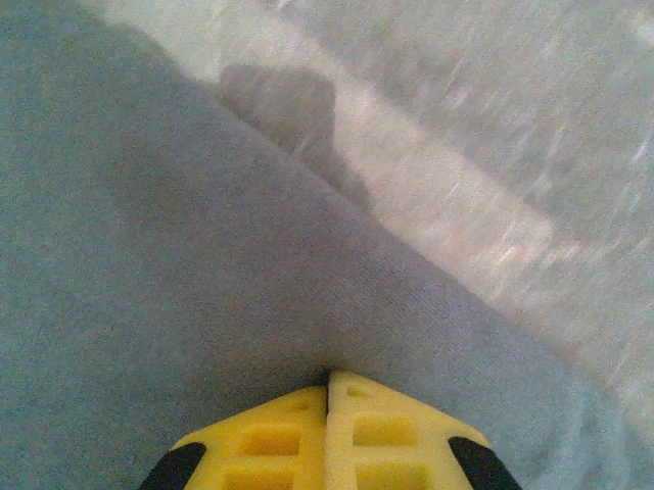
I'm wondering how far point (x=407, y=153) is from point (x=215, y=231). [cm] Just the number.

4.2

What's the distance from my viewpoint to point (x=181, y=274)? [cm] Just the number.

8.0

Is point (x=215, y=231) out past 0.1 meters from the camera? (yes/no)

No.

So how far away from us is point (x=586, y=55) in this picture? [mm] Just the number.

82

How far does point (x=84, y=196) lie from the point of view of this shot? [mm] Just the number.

74

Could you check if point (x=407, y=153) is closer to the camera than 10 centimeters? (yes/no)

Yes.

